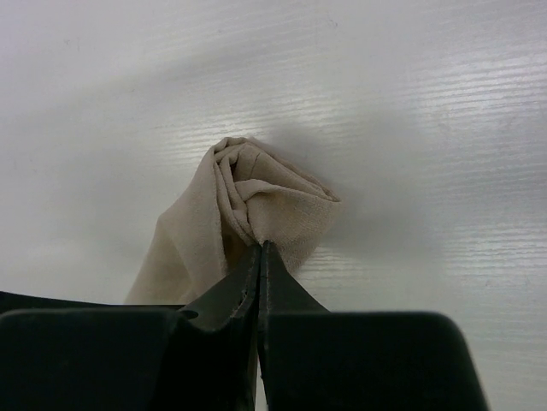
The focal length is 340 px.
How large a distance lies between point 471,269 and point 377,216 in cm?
5.3

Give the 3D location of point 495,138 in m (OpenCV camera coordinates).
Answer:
(0.102, -0.032, 0.155)

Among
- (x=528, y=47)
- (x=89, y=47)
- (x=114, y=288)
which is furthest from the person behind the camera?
(x=114, y=288)

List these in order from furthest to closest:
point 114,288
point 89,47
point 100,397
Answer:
1. point 114,288
2. point 89,47
3. point 100,397

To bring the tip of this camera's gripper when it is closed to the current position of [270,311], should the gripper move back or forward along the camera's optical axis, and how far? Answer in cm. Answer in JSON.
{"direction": "back", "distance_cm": 7.3}

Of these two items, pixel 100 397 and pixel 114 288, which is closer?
pixel 100 397

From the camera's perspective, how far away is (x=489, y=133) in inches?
6.12

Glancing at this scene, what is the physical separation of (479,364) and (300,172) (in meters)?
0.14

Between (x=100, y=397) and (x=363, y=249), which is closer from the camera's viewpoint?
(x=100, y=397)

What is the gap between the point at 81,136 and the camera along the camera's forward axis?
23.0 cm

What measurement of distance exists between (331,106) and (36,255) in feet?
0.84

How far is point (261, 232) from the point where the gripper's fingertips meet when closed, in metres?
0.009

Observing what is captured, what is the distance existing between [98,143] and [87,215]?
54 mm

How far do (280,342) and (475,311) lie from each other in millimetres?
180

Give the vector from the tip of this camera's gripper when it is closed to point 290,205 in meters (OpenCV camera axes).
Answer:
(0.012, -0.021, 0.008)

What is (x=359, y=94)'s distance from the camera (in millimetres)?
170

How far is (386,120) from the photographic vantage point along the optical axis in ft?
0.55

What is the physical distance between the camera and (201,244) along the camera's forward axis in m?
0.16

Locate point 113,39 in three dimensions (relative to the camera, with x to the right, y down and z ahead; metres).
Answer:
(-0.100, -0.104, 0.207)

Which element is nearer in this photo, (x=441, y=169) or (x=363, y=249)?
(x=441, y=169)

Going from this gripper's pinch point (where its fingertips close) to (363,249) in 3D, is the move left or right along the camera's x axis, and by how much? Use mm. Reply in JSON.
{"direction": "right", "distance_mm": 54}

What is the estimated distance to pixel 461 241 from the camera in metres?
0.17

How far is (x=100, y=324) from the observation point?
33mm

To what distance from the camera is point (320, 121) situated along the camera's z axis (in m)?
0.18

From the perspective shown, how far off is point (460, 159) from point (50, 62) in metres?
0.26

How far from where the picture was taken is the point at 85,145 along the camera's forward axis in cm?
23.1

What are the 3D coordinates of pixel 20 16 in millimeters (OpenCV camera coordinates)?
(-171, -128, 225)
